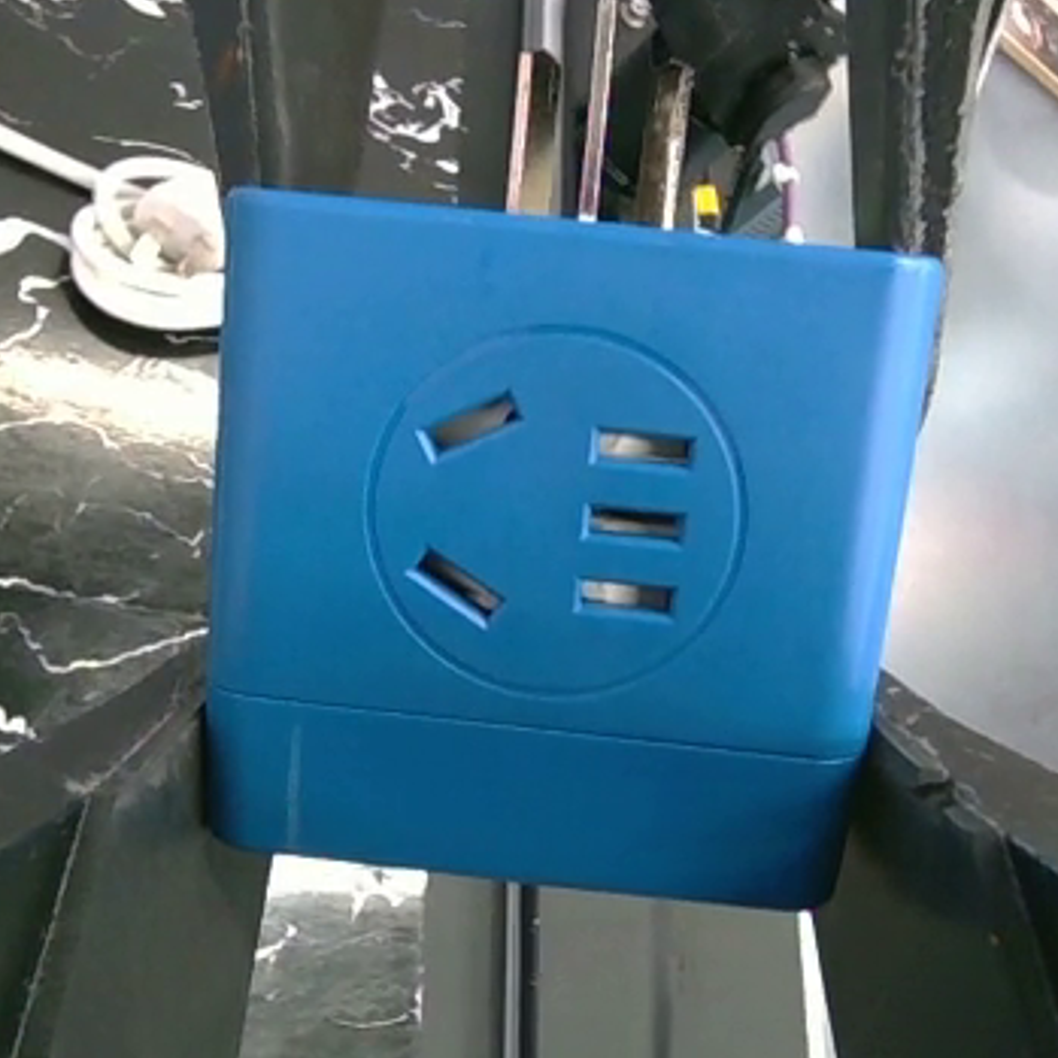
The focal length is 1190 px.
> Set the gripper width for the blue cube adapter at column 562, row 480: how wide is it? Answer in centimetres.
5.8 centimetres.
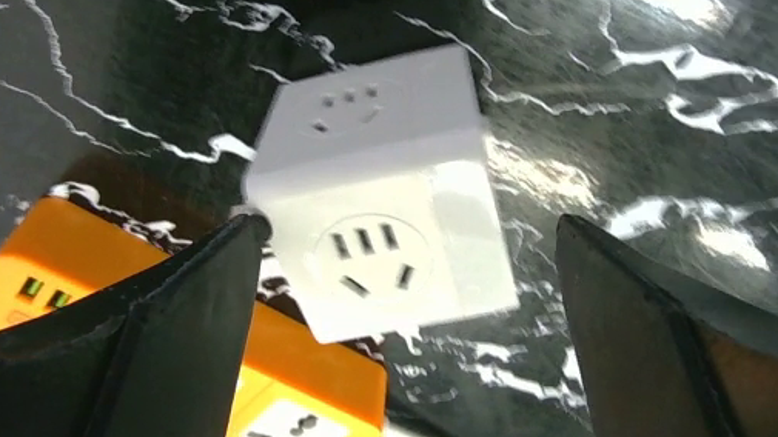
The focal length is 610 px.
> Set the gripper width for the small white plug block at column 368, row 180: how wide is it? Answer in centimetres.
5.5 centimetres.
